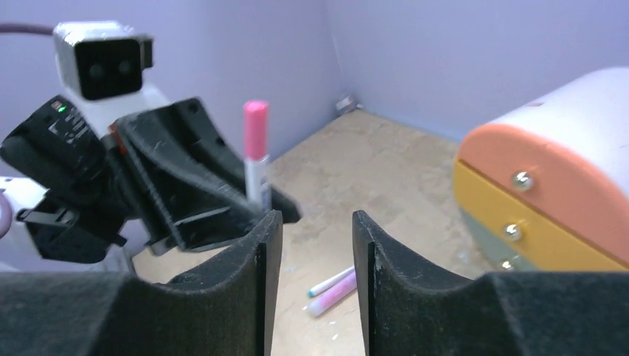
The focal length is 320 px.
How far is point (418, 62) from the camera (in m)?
0.703
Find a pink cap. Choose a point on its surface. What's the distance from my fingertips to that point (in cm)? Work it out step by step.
Where the fingertips would meet: pixel (317, 216), depth ≈ 15.0 cm
Pink cap: pixel (256, 107), depth ≈ 16.6 cm
Forward = object depth − fingertip depth = 16.6 − 15.0 = 1.6 cm
Right of the fingertips ≈ -3.2 cm
Down from the fingertips ≈ -5.4 cm
Distance = √(forward² + right² + down²) = √(1.6² + (-3.2)² + (-5.4)²) = 6.5 cm
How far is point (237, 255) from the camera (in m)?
0.090
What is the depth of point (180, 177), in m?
0.197
